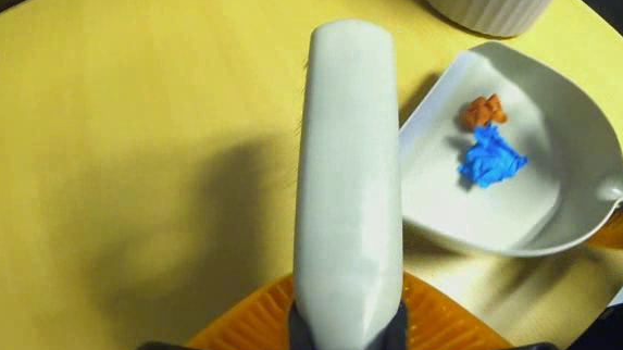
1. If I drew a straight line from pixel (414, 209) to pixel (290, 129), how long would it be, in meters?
approx 0.110 meters
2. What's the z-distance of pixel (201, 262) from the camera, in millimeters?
215 millimeters, roughly.
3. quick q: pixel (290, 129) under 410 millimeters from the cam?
yes
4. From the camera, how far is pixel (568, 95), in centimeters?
22.9 centimeters from the camera.
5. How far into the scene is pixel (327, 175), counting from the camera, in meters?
0.112 meters.
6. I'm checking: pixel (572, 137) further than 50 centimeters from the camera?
no
